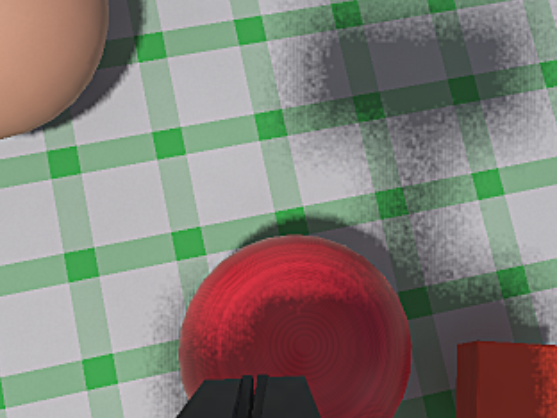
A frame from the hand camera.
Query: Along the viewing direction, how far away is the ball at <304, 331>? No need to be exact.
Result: The z-distance from the camera to the ball at <304, 331> is 18cm.
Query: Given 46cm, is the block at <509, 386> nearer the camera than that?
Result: yes
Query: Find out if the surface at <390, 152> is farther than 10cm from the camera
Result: yes
